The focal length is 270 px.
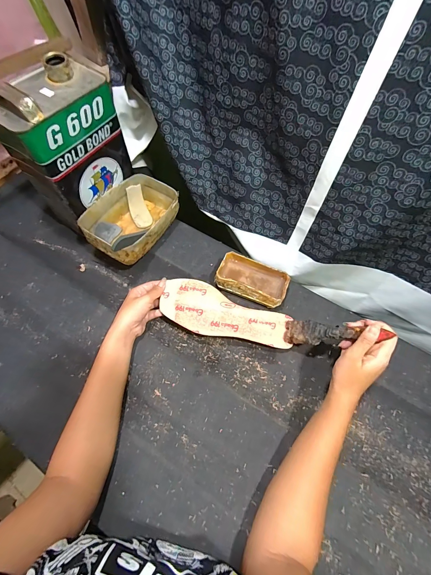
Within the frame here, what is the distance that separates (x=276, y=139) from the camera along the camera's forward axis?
485 millimetres

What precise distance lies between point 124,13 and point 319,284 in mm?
649

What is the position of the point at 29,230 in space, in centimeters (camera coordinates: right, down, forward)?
(-40.3, -12.5, 57.0)

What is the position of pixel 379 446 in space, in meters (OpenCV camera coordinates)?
(0.256, 0.248, 0.429)

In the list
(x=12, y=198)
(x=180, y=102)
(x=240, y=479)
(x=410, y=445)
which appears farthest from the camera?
(x=12, y=198)

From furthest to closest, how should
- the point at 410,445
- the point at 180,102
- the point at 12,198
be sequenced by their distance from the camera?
1. the point at 12,198
2. the point at 180,102
3. the point at 410,445

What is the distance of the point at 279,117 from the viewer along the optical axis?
17.70 inches

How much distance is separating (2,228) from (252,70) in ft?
1.866

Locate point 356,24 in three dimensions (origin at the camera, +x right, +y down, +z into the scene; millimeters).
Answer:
(175, -326, 323)

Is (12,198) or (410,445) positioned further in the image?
(12,198)

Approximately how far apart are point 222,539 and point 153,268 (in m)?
0.424

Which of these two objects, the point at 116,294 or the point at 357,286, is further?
the point at 357,286

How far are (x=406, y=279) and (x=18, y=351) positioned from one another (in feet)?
2.522

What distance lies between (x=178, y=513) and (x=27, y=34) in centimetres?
118.0

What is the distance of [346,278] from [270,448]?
0.436 meters

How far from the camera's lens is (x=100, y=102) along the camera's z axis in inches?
15.72

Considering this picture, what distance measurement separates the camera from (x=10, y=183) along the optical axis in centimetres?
60.2

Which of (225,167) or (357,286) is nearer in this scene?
(225,167)

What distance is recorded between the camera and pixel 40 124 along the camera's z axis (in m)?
0.350

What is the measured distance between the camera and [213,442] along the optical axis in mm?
394

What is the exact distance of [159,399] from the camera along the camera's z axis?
41.6 centimetres

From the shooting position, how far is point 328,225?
53.0 centimetres

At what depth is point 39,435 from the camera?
0.375 m
